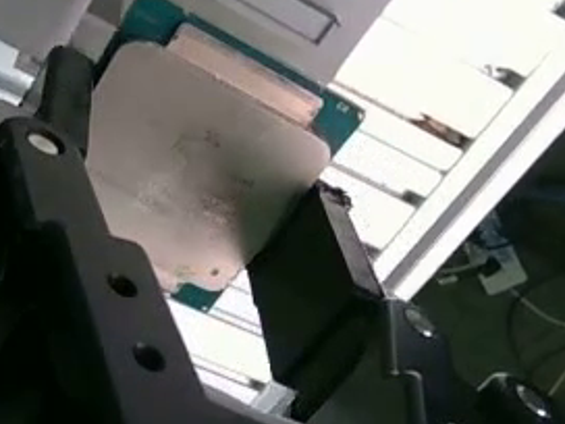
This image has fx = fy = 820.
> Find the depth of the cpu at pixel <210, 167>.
About 0.144 m
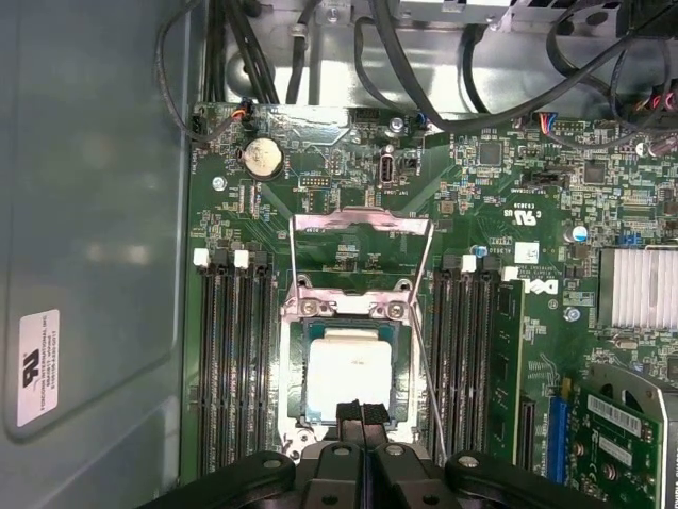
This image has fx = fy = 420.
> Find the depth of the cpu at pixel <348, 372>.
About 0.222 m
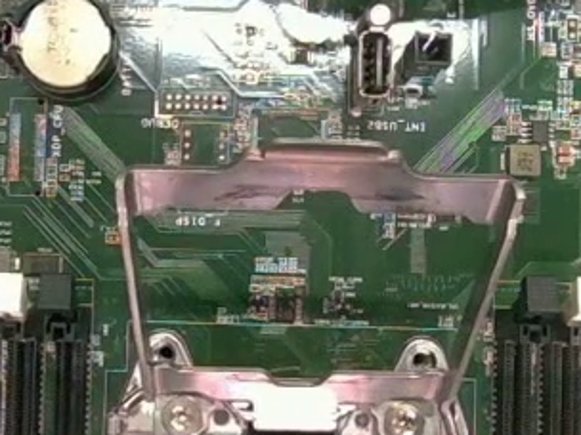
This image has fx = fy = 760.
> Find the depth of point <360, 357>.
About 0.165 m
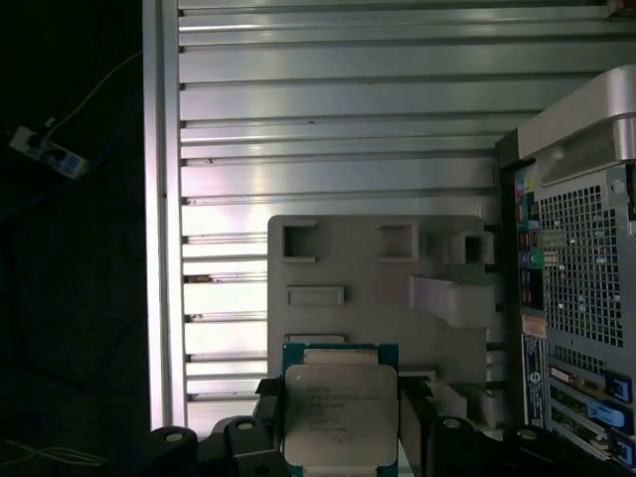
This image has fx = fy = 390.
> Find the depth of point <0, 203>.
About 1.202 m
